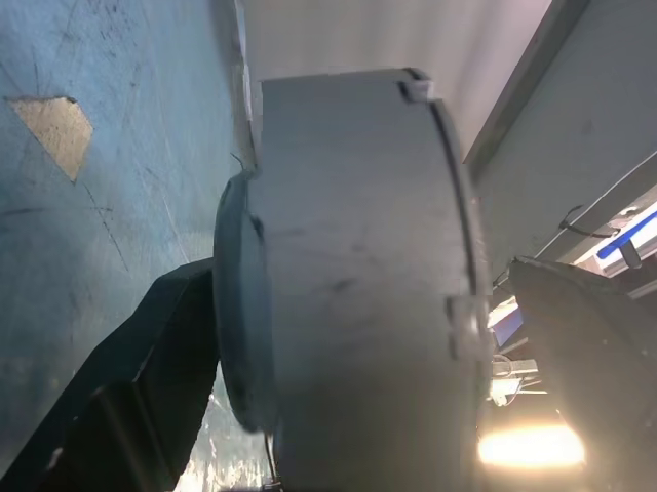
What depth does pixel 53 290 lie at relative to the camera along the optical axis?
0.347 feet

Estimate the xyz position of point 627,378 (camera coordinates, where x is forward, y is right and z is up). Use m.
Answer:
(0.063, 0.048, -0.021)

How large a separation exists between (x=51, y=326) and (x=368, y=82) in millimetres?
99

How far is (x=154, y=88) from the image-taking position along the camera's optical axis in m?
0.197

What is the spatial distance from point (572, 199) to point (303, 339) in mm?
501

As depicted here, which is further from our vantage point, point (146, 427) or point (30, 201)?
point (30, 201)

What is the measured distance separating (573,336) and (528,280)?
0.80 inches

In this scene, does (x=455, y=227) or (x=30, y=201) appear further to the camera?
(x=30, y=201)

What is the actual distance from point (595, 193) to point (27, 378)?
494mm

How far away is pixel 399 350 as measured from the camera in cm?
5.6

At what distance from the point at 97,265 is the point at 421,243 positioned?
0.372 feet

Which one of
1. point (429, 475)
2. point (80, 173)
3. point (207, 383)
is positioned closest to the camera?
point (429, 475)

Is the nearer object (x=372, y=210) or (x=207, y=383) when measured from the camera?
(x=372, y=210)

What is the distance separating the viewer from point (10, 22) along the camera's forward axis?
9.5 cm

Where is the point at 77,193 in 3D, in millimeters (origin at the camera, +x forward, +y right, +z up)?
(120, -76, 17)

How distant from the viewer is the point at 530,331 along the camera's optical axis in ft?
0.312

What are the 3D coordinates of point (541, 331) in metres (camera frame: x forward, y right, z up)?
(0.088, 0.047, -0.019)

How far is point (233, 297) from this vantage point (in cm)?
6.5

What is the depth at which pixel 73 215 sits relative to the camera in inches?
4.62

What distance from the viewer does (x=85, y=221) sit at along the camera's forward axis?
12.4cm

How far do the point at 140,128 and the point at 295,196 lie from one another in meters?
0.146

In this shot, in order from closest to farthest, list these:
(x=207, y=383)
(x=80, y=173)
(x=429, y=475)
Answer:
1. (x=429, y=475)
2. (x=207, y=383)
3. (x=80, y=173)

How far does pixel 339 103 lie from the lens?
68 mm
